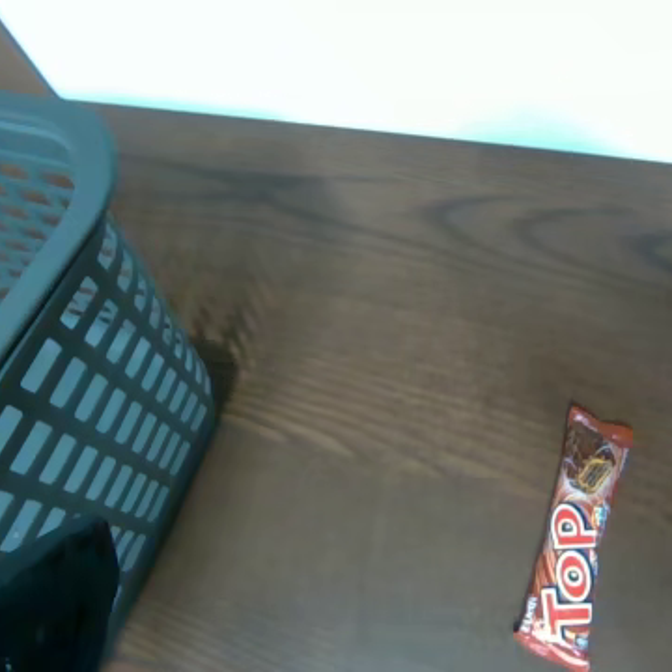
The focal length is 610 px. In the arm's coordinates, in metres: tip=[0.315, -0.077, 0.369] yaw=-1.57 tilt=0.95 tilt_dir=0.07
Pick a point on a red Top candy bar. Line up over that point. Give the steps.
Red Top candy bar: pixel (557, 613)
Spot straight below the gripper: (446, 635)
Offset right in the picture ≈ 0.076 m
Offset up in the picture ≈ 0.013 m
Picture right, in the arm's axes = (cos(yaw), sin(yaw)) = (cos(-1.57), sin(-1.57)) = (0.001, -1.000)
Picture up, in the arm's axes = (-sin(yaw), cos(yaw)) = (1.000, 0.001)
Move = offset right × picture right + offset up × picture up = 0.076 × (0.001, -1.000) + 0.013 × (1.000, 0.001) = (0.013, -0.076) m
Target = tip + move = (0.315, -0.077) + (0.013, -0.076) = (0.328, -0.153) m
Distance to move = √(0.013² + (-0.076)²) = 0.077 m
Already lined up (within 0.02 m)? 0.077 ≥ 0.02, so no
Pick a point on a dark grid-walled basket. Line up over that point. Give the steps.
Dark grid-walled basket: pixel (6, 385)
Spot straight below the gripper: (446, 635)
Offset right in the picture ≈ -0.182 m
Offset up in the picture ≈ 0.089 m
Picture right, in the arm's axes = (cos(yaw), sin(yaw)) = (cos(-1.57), sin(-1.57)) = (0.001, -1.000)
Picture up, in the arm's axes = (-sin(yaw), cos(yaw)) = (1.000, 0.001)
Move = offset right × picture right + offset up × picture up = -0.182 × (0.001, -1.000) + 0.089 × (1.000, 0.001) = (0.089, 0.182) m
Target = tip + move = (0.315, -0.077) + (0.089, 0.182) = (0.404, 0.105) m
Distance to move = √(0.089² + 0.182²) = 0.203 m
Already lined up (within 0.02 m)? 0.203 ≥ 0.02, so no
